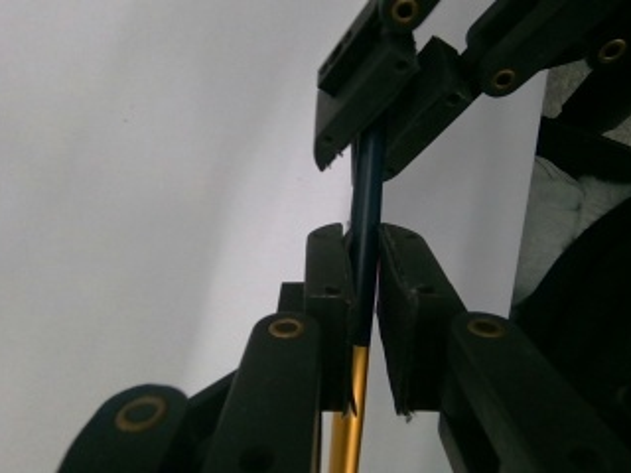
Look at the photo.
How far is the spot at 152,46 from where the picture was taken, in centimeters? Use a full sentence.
The depth of the spot at 152,46 is 20.9 centimeters.
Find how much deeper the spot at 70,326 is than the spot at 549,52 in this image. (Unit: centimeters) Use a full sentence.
With the spot at 549,52 set to zero depth, the spot at 70,326 sits at 8.9 centimeters.
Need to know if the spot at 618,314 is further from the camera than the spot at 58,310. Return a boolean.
true
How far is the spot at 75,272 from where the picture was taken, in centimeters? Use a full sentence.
Judging by eye, the spot at 75,272 is 18.7 centimeters from the camera.
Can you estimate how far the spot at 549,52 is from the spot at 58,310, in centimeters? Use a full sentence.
The 3D distance between the spot at 58,310 and the spot at 549,52 comes to 19.9 centimeters.
